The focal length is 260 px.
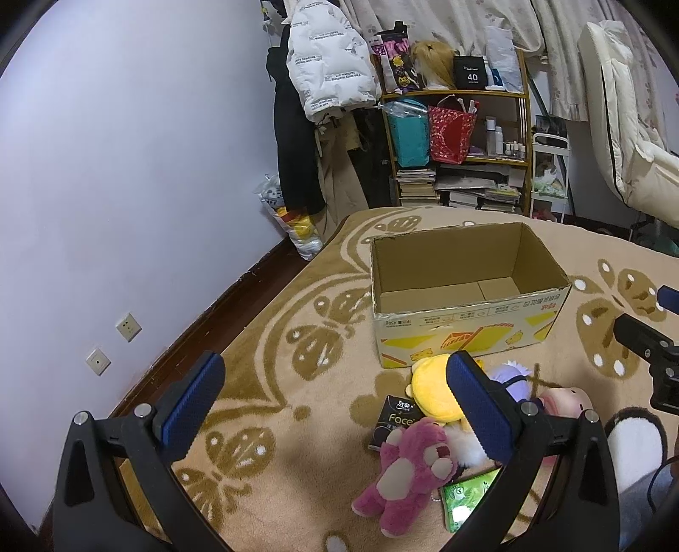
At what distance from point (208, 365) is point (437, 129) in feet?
3.829

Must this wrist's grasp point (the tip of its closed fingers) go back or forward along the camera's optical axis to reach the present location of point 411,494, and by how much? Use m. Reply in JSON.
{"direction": "forward", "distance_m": 0.028}

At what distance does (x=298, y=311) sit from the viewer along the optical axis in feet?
1.499

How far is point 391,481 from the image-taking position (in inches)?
6.92

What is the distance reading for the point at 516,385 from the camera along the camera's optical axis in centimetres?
20.6

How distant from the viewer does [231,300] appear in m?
1.204

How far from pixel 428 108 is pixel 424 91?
97mm

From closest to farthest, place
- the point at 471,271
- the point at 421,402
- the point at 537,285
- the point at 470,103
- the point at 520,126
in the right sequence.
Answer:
the point at 421,402, the point at 537,285, the point at 471,271, the point at 470,103, the point at 520,126

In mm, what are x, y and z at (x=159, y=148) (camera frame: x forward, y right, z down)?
(766, -697, -508)

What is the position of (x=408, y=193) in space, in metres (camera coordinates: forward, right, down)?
(1.213, 0.354, -0.411)

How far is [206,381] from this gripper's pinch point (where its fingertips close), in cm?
6.7

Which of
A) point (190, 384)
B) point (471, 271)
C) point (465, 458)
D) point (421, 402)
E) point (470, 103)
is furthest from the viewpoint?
point (470, 103)

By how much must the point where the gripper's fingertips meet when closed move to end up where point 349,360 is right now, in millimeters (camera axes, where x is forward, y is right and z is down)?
(211, 18, 77)

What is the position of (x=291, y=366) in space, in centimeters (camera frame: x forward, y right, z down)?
(36.6, -6.5, 13.0)

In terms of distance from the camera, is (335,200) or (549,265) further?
(335,200)

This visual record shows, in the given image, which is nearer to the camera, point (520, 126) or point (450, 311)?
point (450, 311)

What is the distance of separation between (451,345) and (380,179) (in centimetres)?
114.5

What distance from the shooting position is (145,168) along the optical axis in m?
0.744

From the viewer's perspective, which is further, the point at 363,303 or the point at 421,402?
the point at 363,303

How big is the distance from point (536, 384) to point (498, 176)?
1.152 m

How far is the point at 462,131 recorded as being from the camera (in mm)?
878

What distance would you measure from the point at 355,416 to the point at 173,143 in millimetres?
1118

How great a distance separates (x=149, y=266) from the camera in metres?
0.846

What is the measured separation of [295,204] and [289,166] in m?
0.187

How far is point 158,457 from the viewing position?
0.043m

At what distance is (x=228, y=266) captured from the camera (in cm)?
118.5

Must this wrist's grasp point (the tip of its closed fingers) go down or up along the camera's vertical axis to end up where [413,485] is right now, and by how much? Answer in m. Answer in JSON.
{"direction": "down", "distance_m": 0.141}
